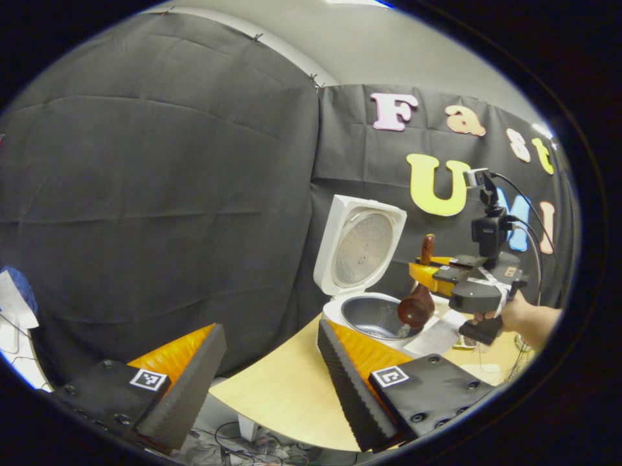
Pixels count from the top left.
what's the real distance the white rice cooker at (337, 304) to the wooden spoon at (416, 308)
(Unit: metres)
approx. 0.196 m
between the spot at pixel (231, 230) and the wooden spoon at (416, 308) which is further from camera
the spot at pixel (231, 230)
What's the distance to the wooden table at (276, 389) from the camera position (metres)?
approx. 0.266 m
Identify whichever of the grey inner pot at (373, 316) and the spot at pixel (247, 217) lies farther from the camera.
the spot at pixel (247, 217)
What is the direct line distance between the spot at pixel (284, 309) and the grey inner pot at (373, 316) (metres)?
approx. 0.657 m
